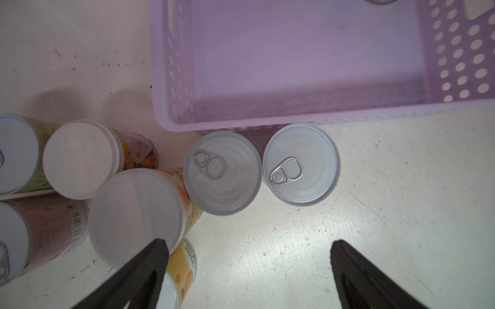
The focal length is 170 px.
1. How far to the left or right of where the gripper is pointing is the yellow can at [182, 267], in meters? Just the number. Count right as positive.
-0.068
2. Determine the axial distance between the fingertips and the yellow can at [182, 267]. Use meters. Just the number.
0.048
